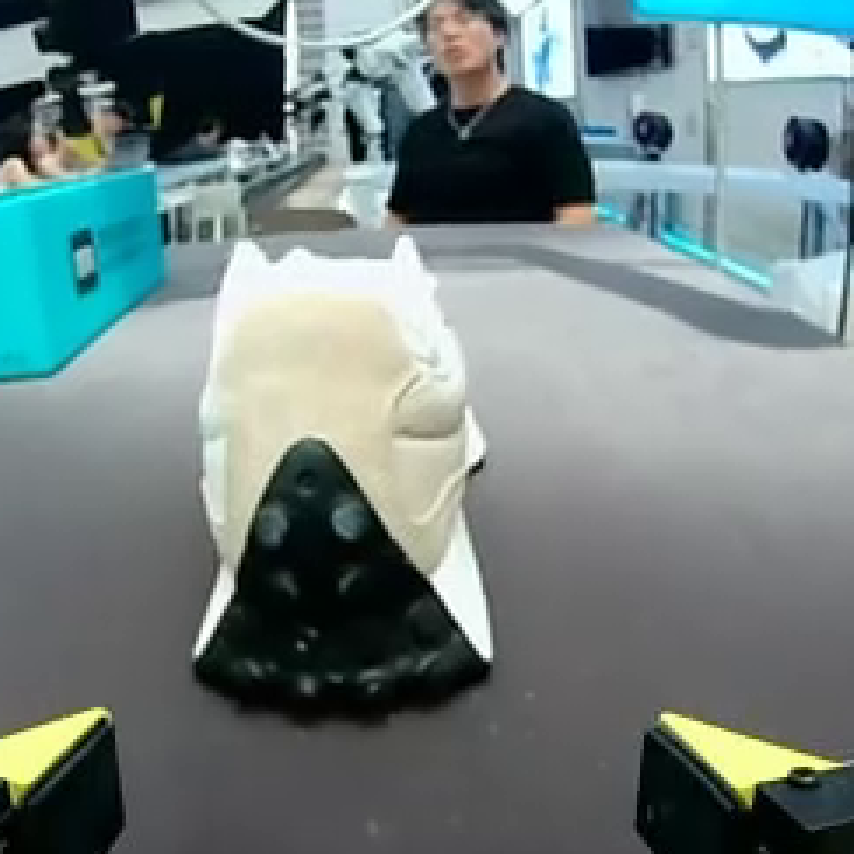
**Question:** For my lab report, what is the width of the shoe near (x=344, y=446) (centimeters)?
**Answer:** 7.2 centimeters

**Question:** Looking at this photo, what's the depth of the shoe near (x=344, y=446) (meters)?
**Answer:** Approximately 0.186 meters.

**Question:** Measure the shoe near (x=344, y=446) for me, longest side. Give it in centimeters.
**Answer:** Estimated 12.5 centimeters.

